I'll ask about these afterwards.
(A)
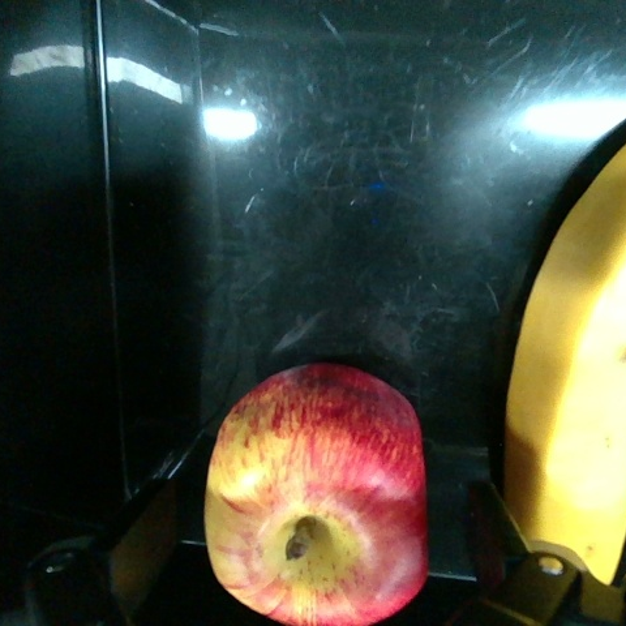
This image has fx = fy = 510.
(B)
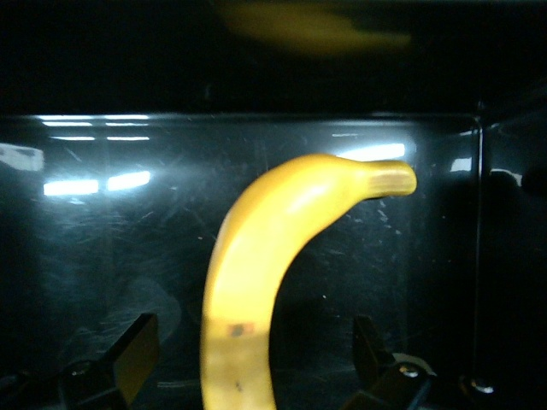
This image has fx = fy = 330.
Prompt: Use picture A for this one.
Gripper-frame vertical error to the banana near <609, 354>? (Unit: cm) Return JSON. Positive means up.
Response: {"up_cm": 5.5}

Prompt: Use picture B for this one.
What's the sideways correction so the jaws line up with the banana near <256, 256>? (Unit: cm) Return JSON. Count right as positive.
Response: {"right_cm": 0.2}

